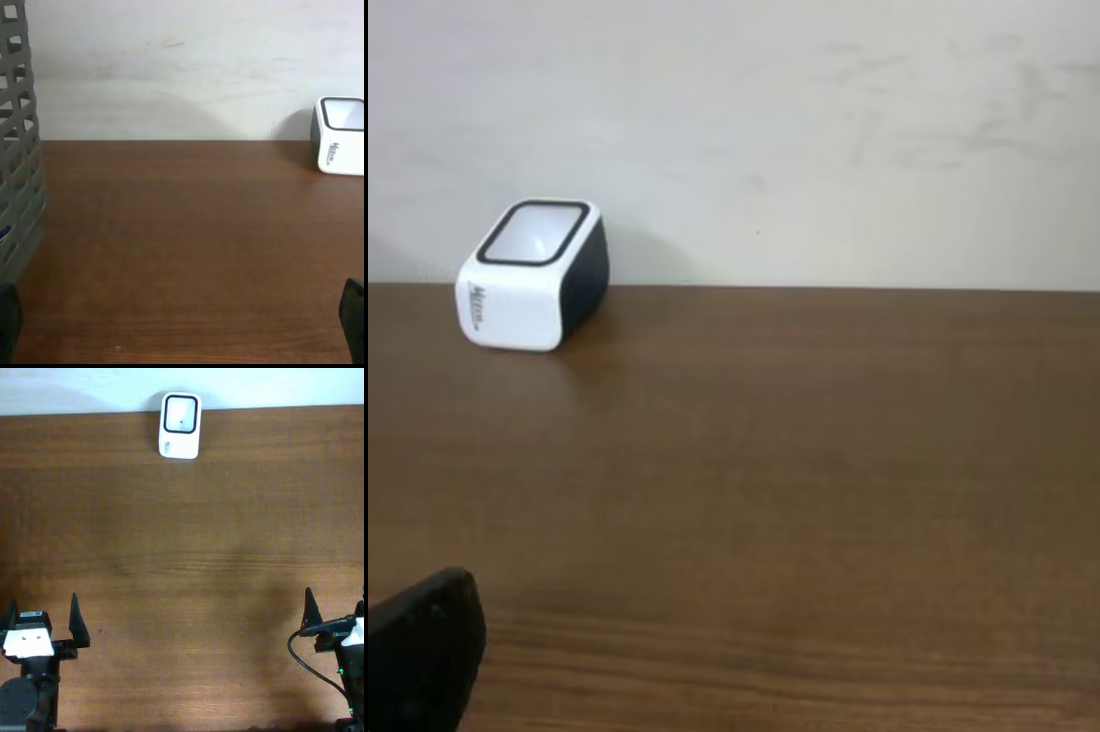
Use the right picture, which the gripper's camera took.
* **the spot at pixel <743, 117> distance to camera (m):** 0.558
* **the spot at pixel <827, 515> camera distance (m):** 0.351
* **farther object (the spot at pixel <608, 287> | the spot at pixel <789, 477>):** spot at pixel <608, 287>
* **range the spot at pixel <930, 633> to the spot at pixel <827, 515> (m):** 0.087
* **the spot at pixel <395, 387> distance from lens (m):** 0.506
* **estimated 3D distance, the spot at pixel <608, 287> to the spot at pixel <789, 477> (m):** 0.343
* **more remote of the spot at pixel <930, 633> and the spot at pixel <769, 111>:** spot at pixel <769, 111>
